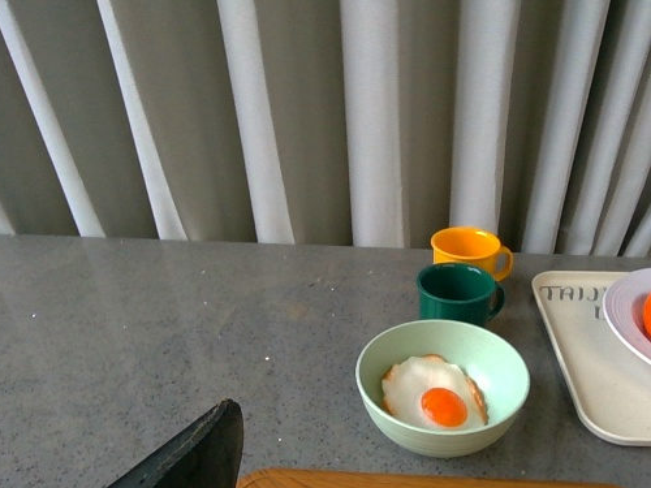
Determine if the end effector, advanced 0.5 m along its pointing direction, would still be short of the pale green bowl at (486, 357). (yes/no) No.
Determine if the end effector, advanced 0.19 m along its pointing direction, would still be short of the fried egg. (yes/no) Yes.
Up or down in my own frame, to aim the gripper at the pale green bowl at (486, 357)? down
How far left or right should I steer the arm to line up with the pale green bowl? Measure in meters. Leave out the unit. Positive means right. 0.06
